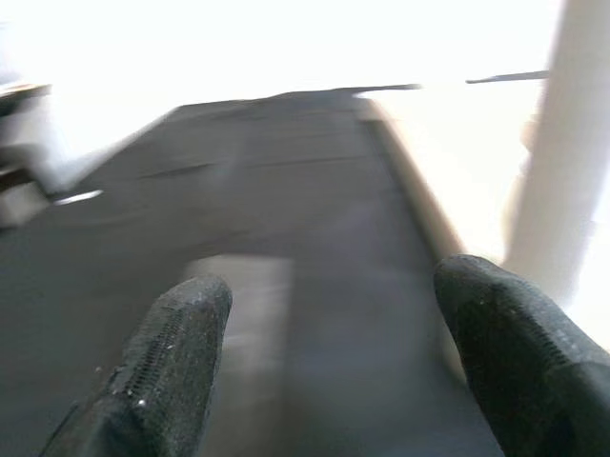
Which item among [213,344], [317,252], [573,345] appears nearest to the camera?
[573,345]

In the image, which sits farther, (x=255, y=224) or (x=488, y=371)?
(x=255, y=224)

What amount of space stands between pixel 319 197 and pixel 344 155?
12.0 cm

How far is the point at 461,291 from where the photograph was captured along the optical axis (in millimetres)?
87

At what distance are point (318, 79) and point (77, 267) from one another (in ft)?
2.219

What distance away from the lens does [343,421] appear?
16.9cm

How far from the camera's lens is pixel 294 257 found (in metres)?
0.280

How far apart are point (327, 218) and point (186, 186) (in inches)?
6.69

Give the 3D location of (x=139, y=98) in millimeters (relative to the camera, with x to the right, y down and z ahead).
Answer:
(-359, -276, 825)

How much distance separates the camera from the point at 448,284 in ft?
0.306

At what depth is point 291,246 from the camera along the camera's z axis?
29.4 cm

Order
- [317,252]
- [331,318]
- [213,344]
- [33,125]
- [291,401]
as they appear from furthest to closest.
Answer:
[33,125]
[317,252]
[331,318]
[291,401]
[213,344]

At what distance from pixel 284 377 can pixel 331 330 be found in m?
0.040

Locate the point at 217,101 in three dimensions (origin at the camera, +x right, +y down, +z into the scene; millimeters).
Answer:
(-186, -261, 801)

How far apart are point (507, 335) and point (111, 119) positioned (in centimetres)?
93.3

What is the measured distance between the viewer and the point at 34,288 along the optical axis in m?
0.263

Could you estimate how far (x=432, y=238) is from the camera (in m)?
0.297

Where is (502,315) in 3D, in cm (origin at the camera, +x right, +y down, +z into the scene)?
(3.6, 1.6, 7.2)

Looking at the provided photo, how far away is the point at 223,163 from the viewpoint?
0.469 m

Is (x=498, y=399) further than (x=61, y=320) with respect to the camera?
No

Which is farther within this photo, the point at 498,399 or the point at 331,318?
the point at 331,318

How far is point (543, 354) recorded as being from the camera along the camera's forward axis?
0.062 metres

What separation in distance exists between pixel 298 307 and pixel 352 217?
0.122m
